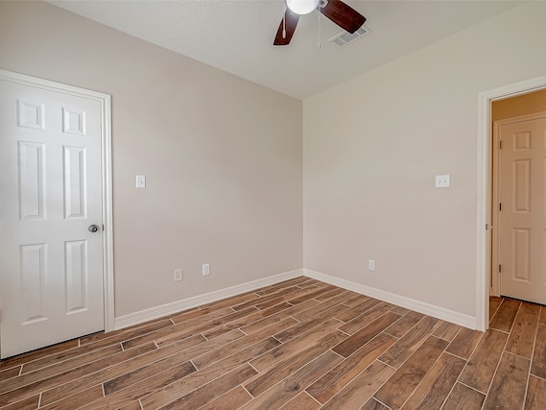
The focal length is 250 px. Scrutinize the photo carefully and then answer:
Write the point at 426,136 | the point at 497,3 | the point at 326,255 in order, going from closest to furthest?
the point at 497,3, the point at 426,136, the point at 326,255

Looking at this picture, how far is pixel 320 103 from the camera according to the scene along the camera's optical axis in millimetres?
3609

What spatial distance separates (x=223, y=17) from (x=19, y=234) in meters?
2.33

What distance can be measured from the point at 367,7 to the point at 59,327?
358cm

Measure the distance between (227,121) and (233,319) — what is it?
2.20 metres

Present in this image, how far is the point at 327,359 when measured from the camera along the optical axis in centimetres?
187

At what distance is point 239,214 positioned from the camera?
321cm

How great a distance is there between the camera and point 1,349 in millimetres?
1974

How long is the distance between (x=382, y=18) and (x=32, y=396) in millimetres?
3647

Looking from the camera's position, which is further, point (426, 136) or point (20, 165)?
point (426, 136)

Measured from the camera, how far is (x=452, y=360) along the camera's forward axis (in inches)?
70.7

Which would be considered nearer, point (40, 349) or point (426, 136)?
point (40, 349)

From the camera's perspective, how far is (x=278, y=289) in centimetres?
332

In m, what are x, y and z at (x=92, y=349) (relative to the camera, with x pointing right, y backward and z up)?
(-1.42, -2.10, -1.15)

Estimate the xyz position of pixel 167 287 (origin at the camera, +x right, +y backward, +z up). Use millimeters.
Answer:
(-1084, -2695, -856)

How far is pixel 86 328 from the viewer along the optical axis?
2.29 metres

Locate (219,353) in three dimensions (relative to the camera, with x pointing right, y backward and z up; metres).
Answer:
(-0.41, -1.99, -1.15)

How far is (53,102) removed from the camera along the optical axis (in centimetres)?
212

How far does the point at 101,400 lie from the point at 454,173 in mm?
3189

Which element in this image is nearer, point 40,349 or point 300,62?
point 40,349

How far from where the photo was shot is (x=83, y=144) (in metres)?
2.24

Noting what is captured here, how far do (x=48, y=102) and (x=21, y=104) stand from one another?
16 centimetres

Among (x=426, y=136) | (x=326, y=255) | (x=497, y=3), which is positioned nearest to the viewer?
(x=497, y=3)
